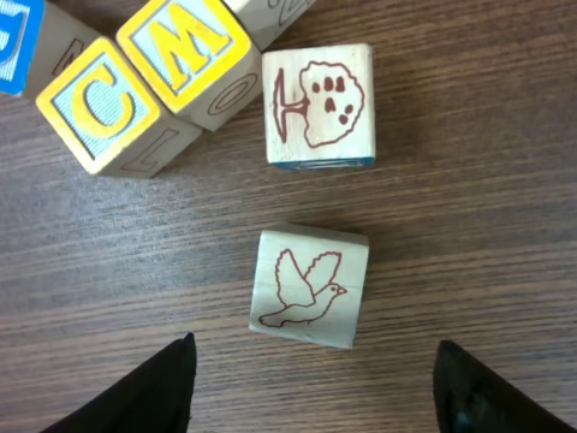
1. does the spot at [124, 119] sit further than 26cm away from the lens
no
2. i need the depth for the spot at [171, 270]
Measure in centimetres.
14.7cm
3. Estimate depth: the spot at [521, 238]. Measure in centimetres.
12.4cm
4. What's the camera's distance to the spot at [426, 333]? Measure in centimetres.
13.2cm
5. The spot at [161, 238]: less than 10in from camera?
yes
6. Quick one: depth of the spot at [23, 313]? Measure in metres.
0.160m
